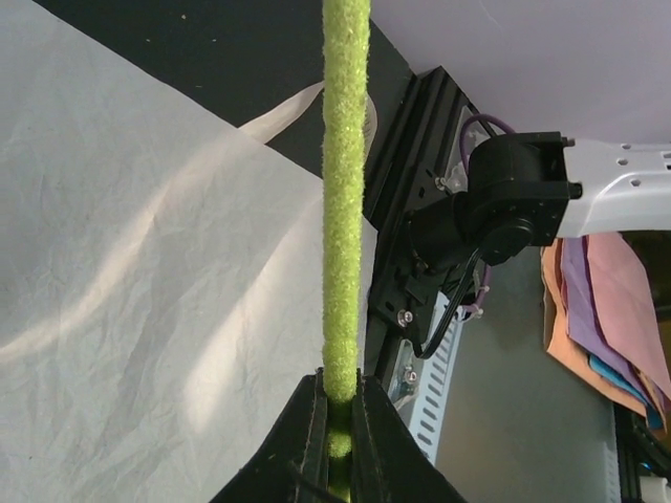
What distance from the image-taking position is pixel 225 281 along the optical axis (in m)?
0.259

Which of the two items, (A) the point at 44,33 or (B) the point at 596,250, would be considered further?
(B) the point at 596,250

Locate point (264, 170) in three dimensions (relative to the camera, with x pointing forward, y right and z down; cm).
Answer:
(29.8, -5.3, -6.2)

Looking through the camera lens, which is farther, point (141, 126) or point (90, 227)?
point (141, 126)

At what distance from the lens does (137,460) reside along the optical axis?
20.6cm

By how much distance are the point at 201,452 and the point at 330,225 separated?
8.22 inches

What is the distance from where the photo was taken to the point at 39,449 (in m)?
0.183

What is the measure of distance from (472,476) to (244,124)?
14.35 inches

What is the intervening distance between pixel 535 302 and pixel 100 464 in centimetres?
52.0

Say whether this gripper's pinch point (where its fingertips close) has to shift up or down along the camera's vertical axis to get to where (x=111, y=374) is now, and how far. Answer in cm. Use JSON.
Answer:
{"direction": "down", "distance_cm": 2.8}

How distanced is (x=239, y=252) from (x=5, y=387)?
13.6cm

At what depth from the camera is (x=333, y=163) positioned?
0.211ft

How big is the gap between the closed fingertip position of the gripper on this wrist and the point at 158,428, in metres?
0.164

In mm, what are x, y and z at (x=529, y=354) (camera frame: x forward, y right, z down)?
(500, 235, 122)

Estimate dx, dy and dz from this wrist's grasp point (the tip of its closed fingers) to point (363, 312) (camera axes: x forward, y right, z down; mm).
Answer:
(246, 21, 15)

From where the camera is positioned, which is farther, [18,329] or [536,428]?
[536,428]

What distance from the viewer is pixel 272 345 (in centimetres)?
27.0

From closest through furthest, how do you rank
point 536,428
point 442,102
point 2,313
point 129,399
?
point 2,313, point 129,399, point 536,428, point 442,102

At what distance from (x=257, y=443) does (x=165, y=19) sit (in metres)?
0.304

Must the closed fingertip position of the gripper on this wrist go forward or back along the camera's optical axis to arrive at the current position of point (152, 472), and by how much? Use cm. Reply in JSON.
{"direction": "forward", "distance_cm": 11.3}

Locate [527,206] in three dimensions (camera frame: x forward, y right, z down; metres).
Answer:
(0.293, 0.136, -0.035)

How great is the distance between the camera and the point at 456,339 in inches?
16.34

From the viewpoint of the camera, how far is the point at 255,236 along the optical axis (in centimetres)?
27.9

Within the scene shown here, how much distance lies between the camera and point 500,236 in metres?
0.307

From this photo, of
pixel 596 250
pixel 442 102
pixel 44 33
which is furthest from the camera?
pixel 596 250

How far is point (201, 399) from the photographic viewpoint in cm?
23.3

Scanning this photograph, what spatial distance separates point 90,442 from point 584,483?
0.548 metres
